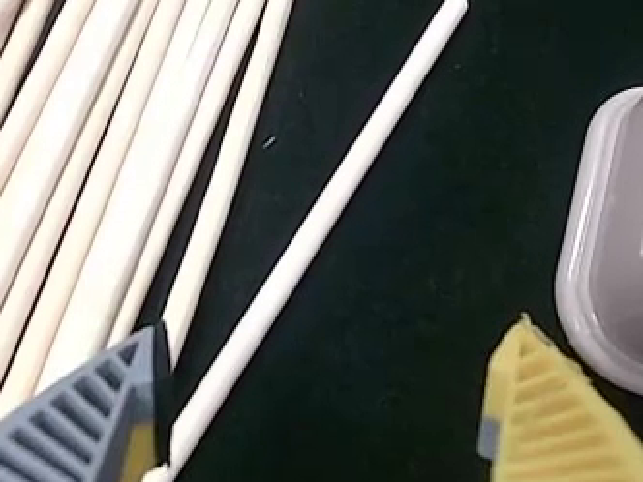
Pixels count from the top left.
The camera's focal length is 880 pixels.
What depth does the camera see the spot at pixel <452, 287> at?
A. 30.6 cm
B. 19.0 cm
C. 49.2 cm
B
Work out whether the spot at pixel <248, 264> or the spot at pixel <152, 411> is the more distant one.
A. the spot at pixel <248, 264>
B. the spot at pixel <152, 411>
A
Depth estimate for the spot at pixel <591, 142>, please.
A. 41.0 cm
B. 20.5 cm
B
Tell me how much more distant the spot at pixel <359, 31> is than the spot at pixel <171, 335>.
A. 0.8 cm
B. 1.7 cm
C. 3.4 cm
C
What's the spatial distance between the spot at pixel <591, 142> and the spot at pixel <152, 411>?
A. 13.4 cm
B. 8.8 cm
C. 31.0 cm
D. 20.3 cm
A
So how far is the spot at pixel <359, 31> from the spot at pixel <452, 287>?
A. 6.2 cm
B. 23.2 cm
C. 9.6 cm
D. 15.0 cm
A
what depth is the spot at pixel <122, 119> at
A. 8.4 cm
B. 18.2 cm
B
